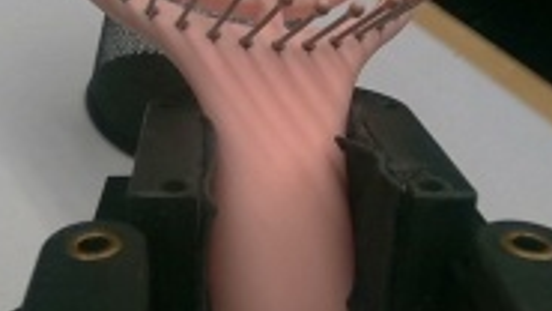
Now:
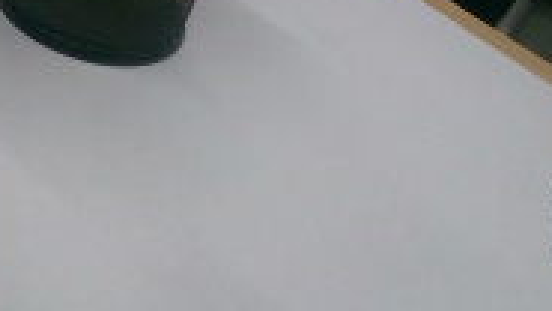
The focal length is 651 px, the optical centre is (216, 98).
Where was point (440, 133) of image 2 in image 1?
hidden
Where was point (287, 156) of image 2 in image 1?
hidden
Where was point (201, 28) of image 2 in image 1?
hidden
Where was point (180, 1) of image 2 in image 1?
hidden
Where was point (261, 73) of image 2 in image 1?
hidden
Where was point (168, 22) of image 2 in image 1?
hidden
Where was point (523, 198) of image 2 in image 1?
out of view
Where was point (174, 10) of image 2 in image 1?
hidden
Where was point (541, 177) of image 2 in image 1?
out of view
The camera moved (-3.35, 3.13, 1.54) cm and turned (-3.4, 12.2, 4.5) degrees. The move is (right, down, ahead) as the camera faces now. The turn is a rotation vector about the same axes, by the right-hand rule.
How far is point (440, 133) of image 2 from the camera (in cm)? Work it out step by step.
Same point in image 1: hidden, so can't triangulate
Depth by eye ≈ 30.9 cm
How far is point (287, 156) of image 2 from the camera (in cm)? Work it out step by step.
Same point in image 1: hidden, so can't triangulate
Depth by eye ≈ 25.2 cm
